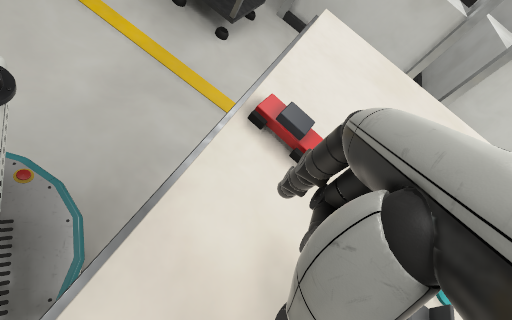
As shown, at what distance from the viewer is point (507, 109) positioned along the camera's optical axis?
2.641 metres

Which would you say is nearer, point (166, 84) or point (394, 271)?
point (394, 271)

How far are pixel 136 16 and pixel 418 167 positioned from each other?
6.969 feet

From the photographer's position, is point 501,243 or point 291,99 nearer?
point 501,243

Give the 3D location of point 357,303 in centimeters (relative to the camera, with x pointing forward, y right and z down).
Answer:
(9.7, 3.3, 4.7)

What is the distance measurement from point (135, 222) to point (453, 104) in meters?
3.183

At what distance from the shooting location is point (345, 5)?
8.636ft

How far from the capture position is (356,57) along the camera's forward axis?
921mm

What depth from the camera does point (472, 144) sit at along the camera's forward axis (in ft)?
0.310

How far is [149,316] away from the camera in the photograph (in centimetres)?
29.4

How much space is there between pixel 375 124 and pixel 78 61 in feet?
5.527

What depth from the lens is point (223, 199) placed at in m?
0.409

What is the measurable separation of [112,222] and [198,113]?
0.756m

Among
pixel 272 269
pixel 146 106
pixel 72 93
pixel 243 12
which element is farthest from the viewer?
pixel 243 12

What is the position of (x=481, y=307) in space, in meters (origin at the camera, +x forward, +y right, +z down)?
(0.071, 0.053, 0.035)

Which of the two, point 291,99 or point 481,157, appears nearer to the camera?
point 481,157

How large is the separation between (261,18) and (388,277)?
112.96 inches

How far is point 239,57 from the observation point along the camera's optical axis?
215.6 centimetres

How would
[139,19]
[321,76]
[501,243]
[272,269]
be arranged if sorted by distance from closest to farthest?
1. [501,243]
2. [272,269]
3. [321,76]
4. [139,19]

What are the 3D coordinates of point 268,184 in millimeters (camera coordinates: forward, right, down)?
(464, 19, 38)

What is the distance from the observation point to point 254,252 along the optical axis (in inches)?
15.28

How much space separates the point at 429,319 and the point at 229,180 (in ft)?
1.229

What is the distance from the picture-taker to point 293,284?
0.392ft
